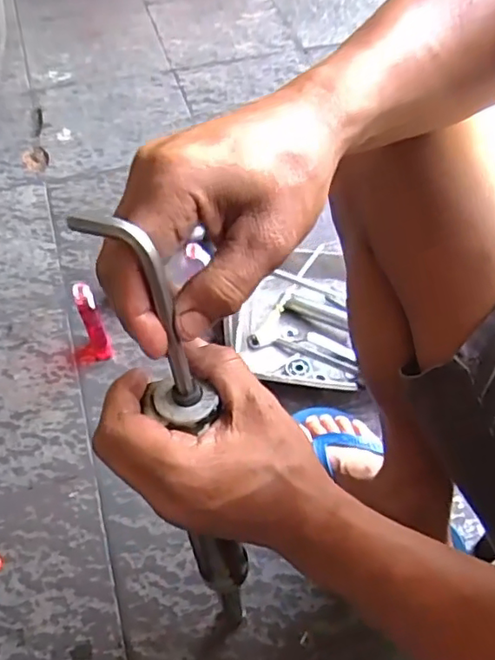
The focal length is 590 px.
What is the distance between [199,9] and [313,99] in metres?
1.291

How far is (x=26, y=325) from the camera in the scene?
0.877 meters

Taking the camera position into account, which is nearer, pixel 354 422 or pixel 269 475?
pixel 269 475

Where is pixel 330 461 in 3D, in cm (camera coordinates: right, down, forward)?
(9.8, 15.6, 68.8)

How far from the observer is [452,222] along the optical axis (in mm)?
442

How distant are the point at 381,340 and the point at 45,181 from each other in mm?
791

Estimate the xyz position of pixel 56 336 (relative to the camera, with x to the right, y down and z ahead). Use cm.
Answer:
(-27.8, 1.0, 86.7)

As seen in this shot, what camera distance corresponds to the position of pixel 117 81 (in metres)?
1.258

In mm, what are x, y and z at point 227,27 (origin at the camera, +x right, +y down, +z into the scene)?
(-43, -664, 1382)

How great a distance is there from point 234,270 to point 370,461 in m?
0.462

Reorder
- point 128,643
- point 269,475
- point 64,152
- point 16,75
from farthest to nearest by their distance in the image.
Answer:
point 16,75 > point 64,152 > point 128,643 > point 269,475

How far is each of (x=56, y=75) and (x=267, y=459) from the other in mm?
1218

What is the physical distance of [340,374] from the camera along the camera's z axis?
31.88 inches

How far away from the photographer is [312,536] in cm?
30.0

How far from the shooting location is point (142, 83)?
125.0 cm

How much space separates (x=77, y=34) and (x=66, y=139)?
0.360 metres

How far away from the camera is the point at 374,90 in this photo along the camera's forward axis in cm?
30.3

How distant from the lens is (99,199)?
1.036m

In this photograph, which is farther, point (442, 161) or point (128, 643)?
point (128, 643)

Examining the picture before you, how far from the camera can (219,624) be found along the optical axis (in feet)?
2.041

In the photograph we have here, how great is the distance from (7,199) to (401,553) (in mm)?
966

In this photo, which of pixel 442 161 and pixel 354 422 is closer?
pixel 442 161

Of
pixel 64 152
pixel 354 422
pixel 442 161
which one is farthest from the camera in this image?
pixel 64 152
